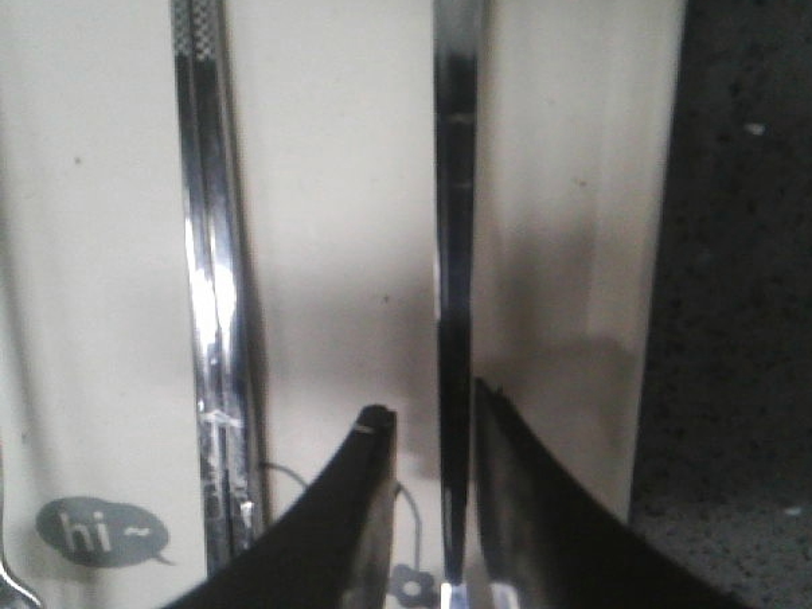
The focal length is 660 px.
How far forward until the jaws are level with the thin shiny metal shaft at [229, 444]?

2 centimeters

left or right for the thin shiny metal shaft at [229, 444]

Left

